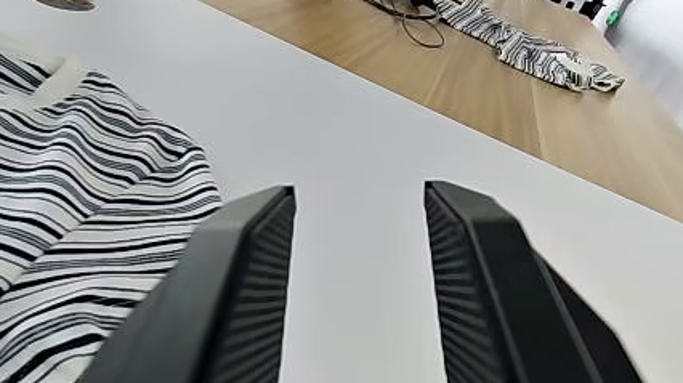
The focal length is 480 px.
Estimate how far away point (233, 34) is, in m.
0.427
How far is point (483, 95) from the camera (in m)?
0.562
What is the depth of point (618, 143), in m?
0.587
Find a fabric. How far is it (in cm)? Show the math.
Position in the image: (537, 56)
Opposite edges: (436, 1), (607, 92)
Apparent span = sqrt((607 - 436)^2 + (92 - 1)^2) = 194 px
Physical span: about 31.0 cm
Distance = focal length * physical span / apparent span = 480 * 31.0 / 194 = 76.7 cm
